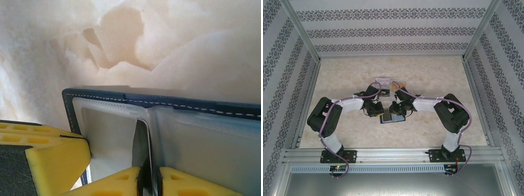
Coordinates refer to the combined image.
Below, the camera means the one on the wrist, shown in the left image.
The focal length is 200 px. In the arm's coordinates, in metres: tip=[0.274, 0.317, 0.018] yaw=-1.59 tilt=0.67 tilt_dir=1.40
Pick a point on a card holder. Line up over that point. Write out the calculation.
Card holder: pixel (214, 108)
Where the gripper would land: (152, 174)
Gap right in the picture ≈ 0.024 m
Gap up in the picture ≈ 0.038 m
Picture right, in the arm's axes = (cos(yaw), sin(yaw)) = (cos(-1.59), sin(-1.59)) = (-0.019, -1.000)
Picture up, in the arm's axes = (-sin(yaw), cos(yaw)) = (1.000, -0.019)
Move = gap right · picture right + gap up · picture up = 0.024 · (-0.019, -1.000) + 0.038 · (1.000, -0.019) = (0.038, -0.025) m
Target = tip + move = (0.274, 0.317) + (0.038, -0.025) = (0.312, 0.292) m
Length of the move = √(0.038² + (-0.025)²) = 0.045 m
Already lined up (within 0.02 m)? 0.045 ≥ 0.02, so no
